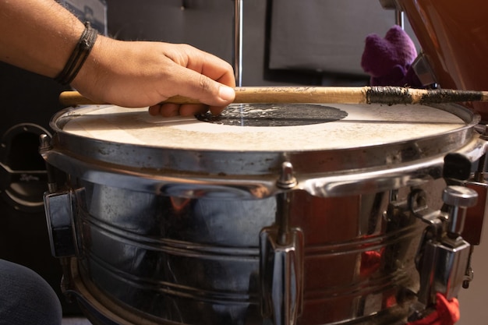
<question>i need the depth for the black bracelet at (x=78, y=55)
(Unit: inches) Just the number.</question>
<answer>20.4</answer>
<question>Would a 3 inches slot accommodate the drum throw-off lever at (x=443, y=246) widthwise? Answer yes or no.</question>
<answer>Yes</answer>
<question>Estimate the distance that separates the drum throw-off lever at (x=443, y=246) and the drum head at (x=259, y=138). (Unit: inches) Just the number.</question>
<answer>7.0</answer>
